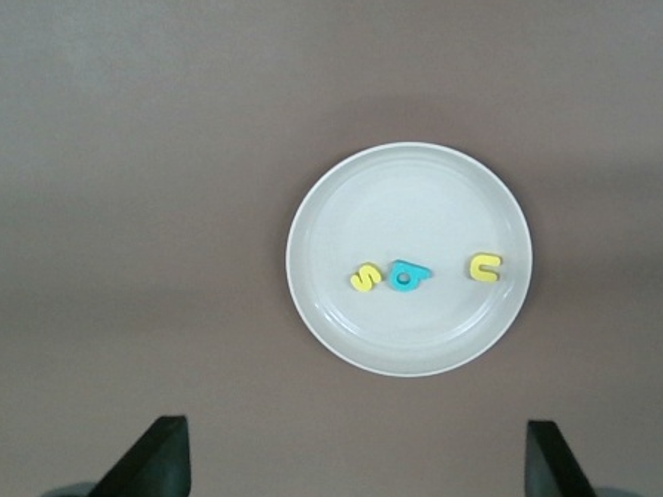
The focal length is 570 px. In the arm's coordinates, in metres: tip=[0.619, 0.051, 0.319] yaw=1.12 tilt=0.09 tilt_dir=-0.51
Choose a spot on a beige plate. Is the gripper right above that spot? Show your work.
Beige plate: pixel (397, 191)
Spot straight below the gripper: (385, 217)
Offset right in the image ≈ 0.011 m
Offset up in the image ≈ 0.022 m
Image right, in the arm's axes = (cos(yaw), sin(yaw)) = (cos(1.12), sin(1.12)) = (0.436, 0.900)
Image up, in the arm's axes = (-sin(yaw), cos(yaw)) = (-0.900, 0.436)
Move = offset right × image right + offset up × image up = 0.011 × (0.436, 0.900) + 0.022 × (-0.900, 0.436) = (-0.015, 0.019) m
Goal = tip + move = (0.619, 0.051) + (-0.015, 0.019) = (0.604, 0.070) m
Distance to move = √((-0.015)² + 0.019²) = 0.024 m
Lined up (within 0.02 m)? 0.024 ≥ 0.02, so no
